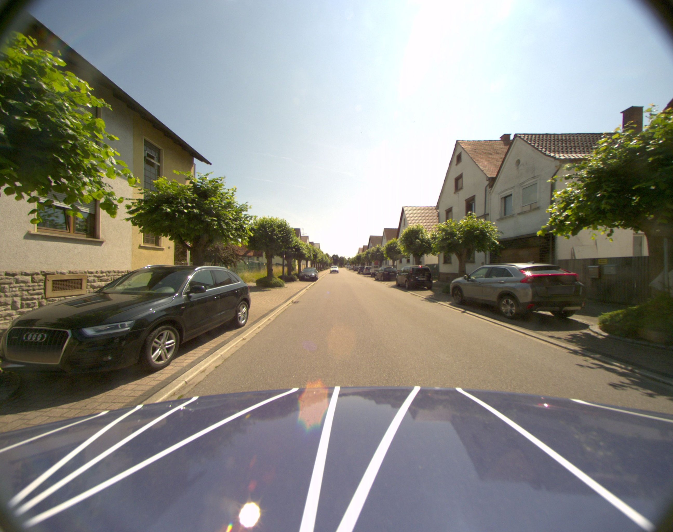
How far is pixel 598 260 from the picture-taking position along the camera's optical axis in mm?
10653

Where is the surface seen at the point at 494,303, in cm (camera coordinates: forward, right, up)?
(755, 500, -110)

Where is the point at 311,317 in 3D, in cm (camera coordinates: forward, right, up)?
(798, -90, -164)

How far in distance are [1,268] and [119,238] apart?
315 cm

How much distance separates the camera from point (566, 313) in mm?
6215

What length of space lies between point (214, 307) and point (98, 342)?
209cm

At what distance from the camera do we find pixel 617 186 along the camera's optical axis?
4.68m

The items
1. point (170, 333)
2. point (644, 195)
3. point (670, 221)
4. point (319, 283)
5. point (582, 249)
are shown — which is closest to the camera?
point (170, 333)

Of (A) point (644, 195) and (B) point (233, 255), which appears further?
(B) point (233, 255)

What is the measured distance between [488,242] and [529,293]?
19.0 ft

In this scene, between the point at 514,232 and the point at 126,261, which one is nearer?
the point at 126,261

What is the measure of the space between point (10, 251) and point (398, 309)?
11.0 metres

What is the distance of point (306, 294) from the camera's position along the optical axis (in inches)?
561

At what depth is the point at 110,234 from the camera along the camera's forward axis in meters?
8.17

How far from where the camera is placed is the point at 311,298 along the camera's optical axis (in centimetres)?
1245

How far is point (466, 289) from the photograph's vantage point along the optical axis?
9143 mm

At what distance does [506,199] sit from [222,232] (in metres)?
16.2

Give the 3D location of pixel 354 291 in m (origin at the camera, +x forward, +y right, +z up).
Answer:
(15.22, 1.05, -1.46)

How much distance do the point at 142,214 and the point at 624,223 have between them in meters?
12.1

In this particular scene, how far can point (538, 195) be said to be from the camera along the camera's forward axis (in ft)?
39.8

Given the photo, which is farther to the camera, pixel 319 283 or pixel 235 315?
pixel 319 283

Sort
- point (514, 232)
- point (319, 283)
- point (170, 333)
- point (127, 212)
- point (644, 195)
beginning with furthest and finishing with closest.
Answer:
point (319, 283) > point (514, 232) > point (127, 212) > point (644, 195) > point (170, 333)

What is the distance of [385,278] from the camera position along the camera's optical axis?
2461cm
